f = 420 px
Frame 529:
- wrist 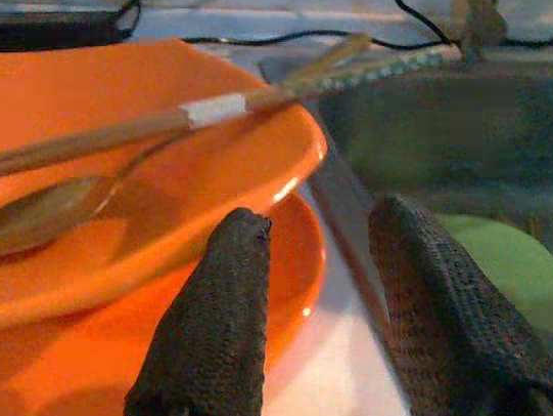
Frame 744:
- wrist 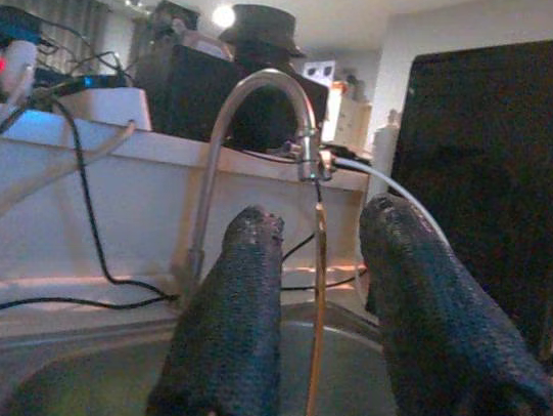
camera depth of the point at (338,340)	62.4 centimetres
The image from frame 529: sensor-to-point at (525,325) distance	6.1 centimetres
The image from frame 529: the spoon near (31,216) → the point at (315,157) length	11.8 centimetres
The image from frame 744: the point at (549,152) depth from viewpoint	50.0 centimetres
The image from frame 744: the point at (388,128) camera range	69.0 centimetres
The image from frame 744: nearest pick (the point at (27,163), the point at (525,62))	The point at (27,163)
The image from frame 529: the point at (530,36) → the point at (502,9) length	6.0 centimetres
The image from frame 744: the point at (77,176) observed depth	48.4 centimetres
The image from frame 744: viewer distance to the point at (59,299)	50.4 centimetres
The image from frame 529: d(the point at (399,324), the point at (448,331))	1.8 centimetres
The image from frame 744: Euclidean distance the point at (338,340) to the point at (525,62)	46.5 centimetres
